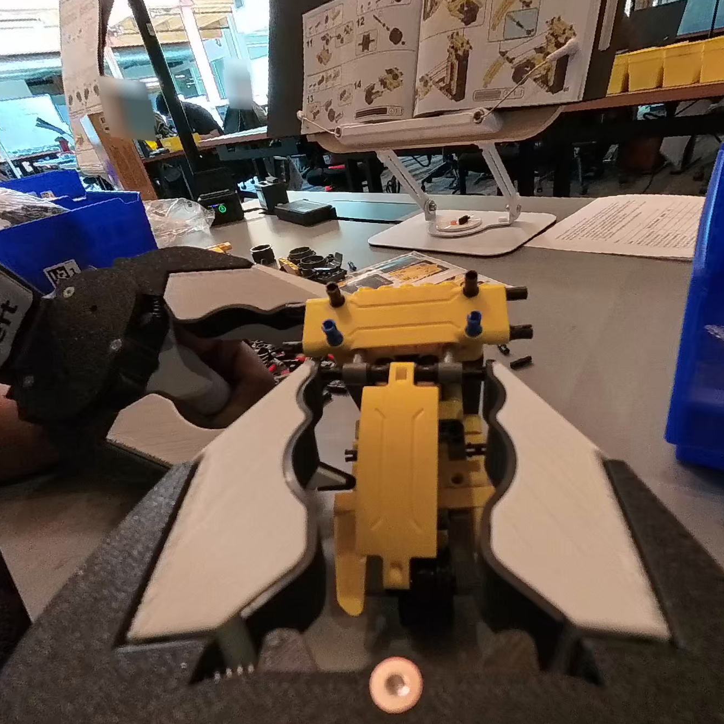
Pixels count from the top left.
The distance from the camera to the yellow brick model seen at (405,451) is 13 cm.
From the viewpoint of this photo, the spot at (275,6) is 63 cm away.
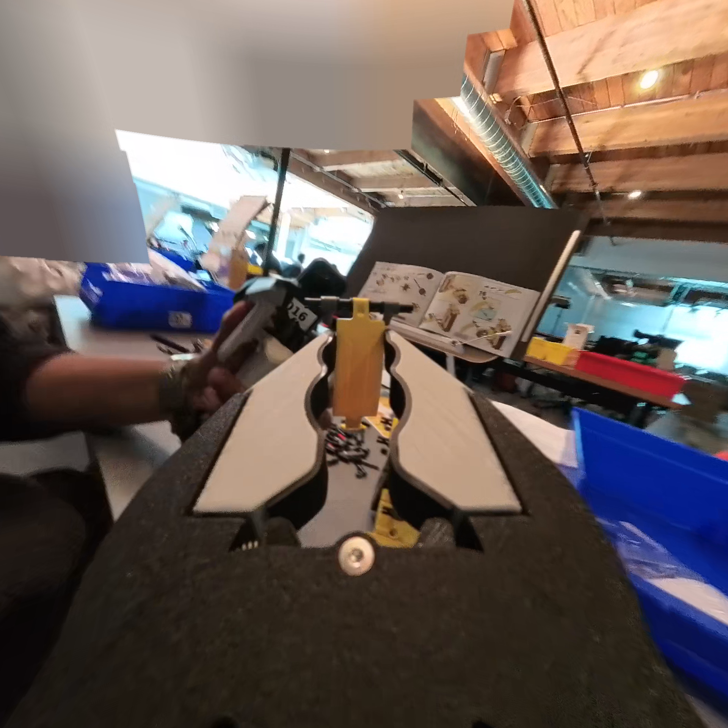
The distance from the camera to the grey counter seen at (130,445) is 30 cm.
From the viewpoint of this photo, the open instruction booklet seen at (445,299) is 58 cm away.
